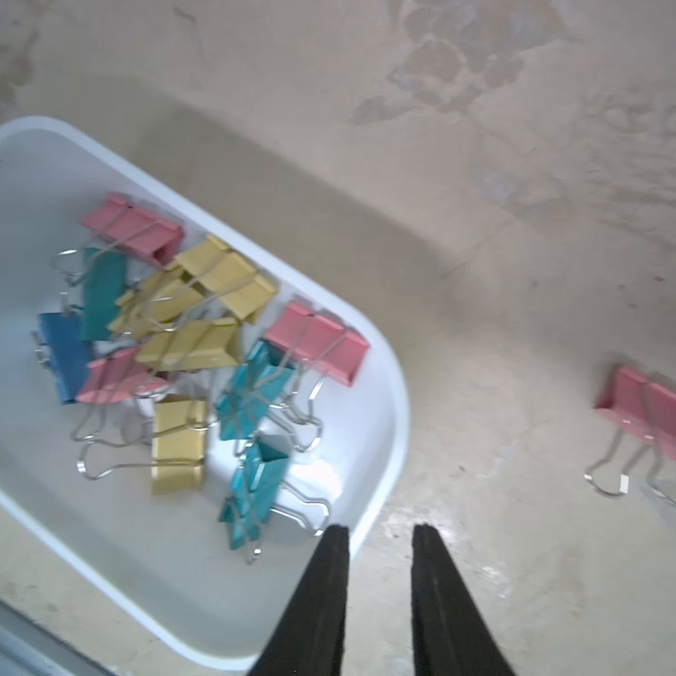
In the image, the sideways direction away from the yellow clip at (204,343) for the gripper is right.
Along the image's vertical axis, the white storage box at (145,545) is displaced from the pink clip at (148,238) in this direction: down.
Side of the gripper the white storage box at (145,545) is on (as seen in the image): left
